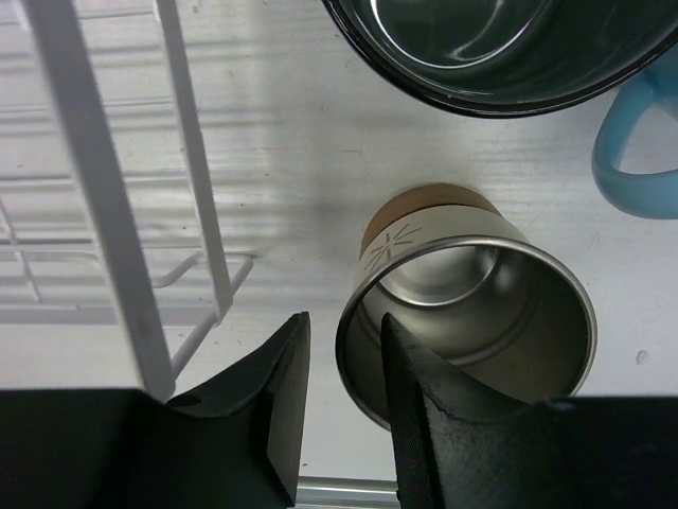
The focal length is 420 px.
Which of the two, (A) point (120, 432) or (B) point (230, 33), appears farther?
(B) point (230, 33)

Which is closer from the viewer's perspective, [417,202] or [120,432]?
[120,432]

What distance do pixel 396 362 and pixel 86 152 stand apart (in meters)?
0.087

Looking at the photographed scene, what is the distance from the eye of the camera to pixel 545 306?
0.484ft

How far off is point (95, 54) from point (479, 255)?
189 mm

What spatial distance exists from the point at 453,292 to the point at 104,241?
15.7cm

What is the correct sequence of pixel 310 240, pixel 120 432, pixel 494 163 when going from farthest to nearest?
pixel 310 240, pixel 494 163, pixel 120 432

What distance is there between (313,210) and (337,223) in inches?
0.51

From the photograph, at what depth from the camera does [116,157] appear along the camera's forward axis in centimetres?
9.2

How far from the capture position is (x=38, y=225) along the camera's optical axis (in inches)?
8.17

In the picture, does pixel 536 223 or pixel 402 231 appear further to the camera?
pixel 536 223

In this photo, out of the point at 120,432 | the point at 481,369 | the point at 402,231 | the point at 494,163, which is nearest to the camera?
the point at 120,432

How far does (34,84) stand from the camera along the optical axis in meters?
0.180

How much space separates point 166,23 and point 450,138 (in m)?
0.125

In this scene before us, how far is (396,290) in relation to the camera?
0.687ft

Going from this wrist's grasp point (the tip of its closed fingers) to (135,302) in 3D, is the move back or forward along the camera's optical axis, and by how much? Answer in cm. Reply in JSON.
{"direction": "back", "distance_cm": 4.9}

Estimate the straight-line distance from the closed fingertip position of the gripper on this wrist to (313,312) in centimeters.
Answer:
7.1

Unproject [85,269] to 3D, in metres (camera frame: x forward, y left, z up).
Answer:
(0.217, 0.138, -0.005)

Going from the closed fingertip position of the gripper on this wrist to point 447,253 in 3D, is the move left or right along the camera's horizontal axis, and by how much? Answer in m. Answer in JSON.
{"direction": "right", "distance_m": 0.049}

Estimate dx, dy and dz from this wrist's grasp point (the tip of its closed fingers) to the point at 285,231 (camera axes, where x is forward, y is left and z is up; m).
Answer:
(0.051, 0.028, 0.032)

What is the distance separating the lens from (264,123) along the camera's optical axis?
0.180 metres

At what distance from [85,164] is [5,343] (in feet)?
0.734

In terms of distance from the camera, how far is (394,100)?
0.567 ft

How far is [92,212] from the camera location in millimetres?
88

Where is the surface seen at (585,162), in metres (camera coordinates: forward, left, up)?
(0.178, -0.103, 0.042)

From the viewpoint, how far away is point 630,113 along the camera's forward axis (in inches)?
5.42

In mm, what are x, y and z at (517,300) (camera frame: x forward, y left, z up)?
(170, -70, -16)
